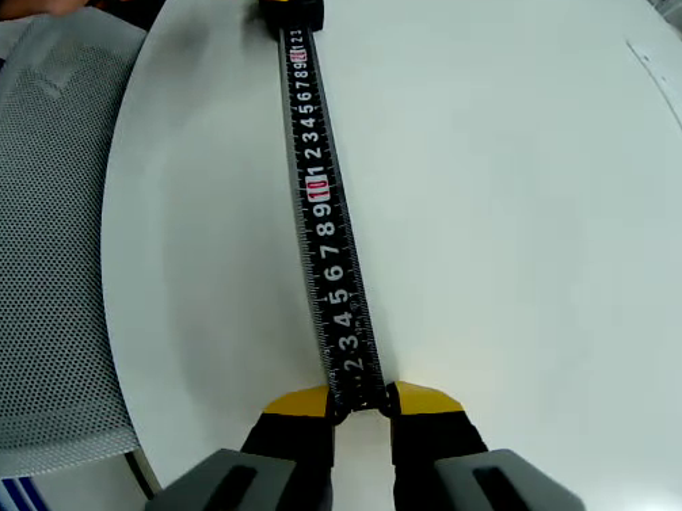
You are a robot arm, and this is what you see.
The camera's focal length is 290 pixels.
Looking at the tape measure at (330,260), how wide is it? I need it in metres. A rough figure will do.

Approximately 0.02 m.

Estimate the distance from the camera to the tape measure at (330,260). I need it in metres. A rough figure will do.

The camera is 0.12 m from the tape measure at (330,260).

